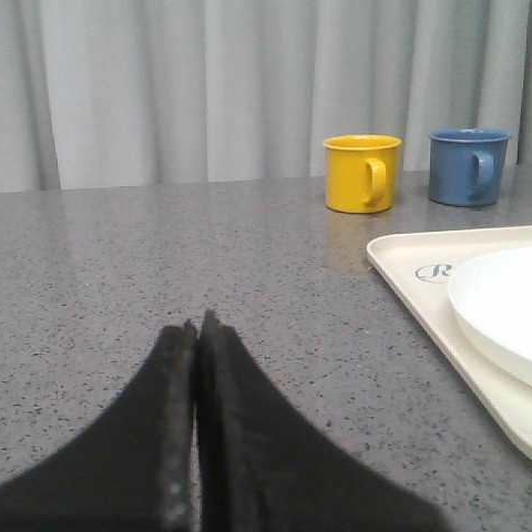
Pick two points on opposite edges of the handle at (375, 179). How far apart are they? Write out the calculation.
Physical span ≈ 4.5 cm
Opposite edges: (374, 204), (377, 159)
Span in pixels = √((377 - 374)² + (204 - 159)²) = 45 px
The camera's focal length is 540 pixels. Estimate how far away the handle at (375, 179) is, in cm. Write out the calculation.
Depth = focal length × physical span / span in pixels = 540 × 4.5 / 45 = 54.0 cm
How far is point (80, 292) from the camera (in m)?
0.41
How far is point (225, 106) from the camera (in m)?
0.69
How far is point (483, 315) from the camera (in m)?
0.33
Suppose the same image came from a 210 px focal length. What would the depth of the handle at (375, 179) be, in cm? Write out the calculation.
Depth = focal length × physical span / span in pixels = 210 × 4.5 / 45 = 21.0 cm
